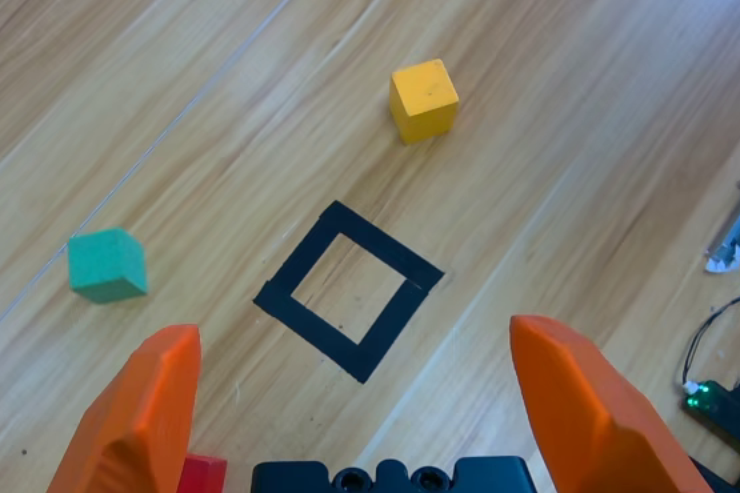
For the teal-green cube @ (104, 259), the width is 0.056 m.
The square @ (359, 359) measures 0.100 m across.
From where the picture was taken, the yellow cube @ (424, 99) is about 0.382 m away.
